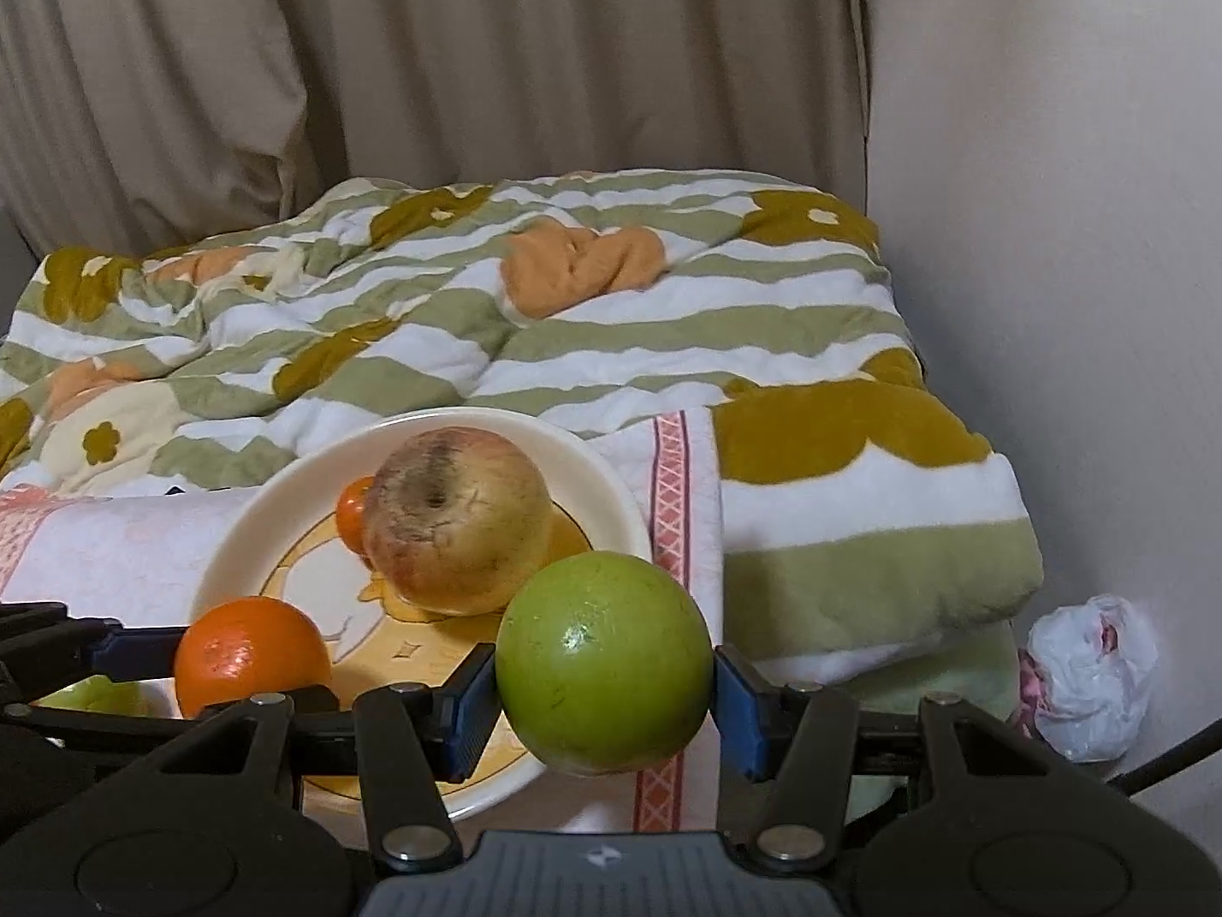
Set the gripper width for the green apple @ (x=603, y=650): how wide is it? Measure in centimetres.
=> about 4.3 centimeters
what is distance of the green apple @ (x=603, y=650) to the camera
Measure in centimetres.
=> about 11.5 centimeters
I'd like to know which is nearer the camera: the white plastic bag or the blotchy apple @ (x=456, y=507).
=> the blotchy apple
How far off is the green apple @ (x=603, y=650) from the white plastic bag @ (x=1094, y=653)? Measure in centimetres.
=> about 57.3 centimeters
